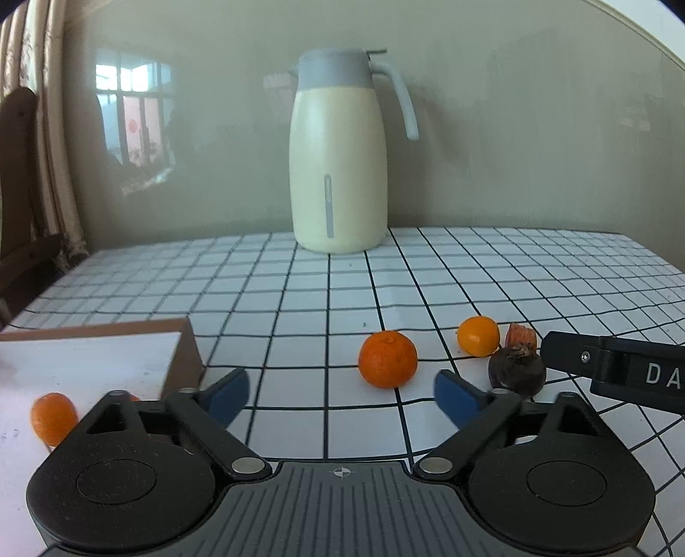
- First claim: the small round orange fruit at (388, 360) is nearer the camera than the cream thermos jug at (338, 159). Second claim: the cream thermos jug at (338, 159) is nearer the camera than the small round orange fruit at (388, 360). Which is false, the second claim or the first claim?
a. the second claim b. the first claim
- a.
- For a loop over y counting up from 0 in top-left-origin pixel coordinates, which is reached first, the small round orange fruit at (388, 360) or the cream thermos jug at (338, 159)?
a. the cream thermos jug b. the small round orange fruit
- a.
